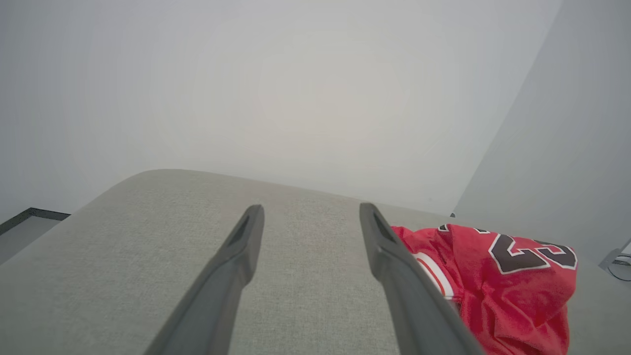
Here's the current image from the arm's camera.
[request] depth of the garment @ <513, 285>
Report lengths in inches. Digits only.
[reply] 9.6
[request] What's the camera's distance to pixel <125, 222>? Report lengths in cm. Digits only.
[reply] 32.9
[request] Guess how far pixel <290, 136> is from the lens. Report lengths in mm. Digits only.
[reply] 684
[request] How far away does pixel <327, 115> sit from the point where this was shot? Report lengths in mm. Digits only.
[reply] 663
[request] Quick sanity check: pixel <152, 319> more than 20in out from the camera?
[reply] No.
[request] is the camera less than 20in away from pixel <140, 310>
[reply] Yes.
